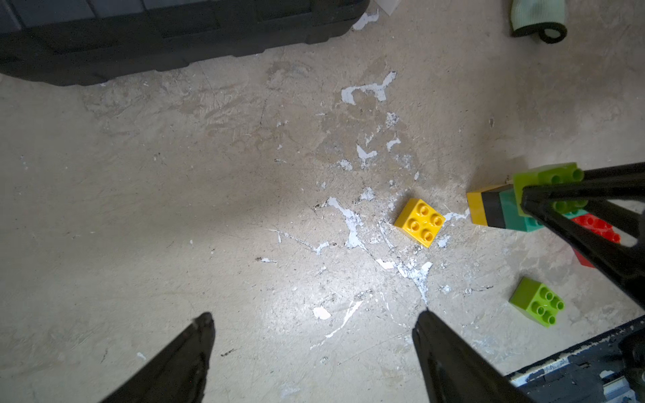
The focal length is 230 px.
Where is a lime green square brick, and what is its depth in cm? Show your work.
Pixel: (536, 301)
Endpoints: (528, 317), (547, 287)
Apparent span = √((547 - 528)² + (317 - 287)²) = 36 px
Actual span ≈ 3.4 cm
Distance from the camera = focal length · actual span / apparent span = 230 · 3.4 / 36 = 21.7 cm
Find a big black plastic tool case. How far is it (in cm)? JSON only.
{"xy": [84, 42], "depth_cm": 14.3}
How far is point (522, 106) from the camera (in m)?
0.245
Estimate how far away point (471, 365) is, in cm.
6.6
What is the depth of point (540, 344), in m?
0.250
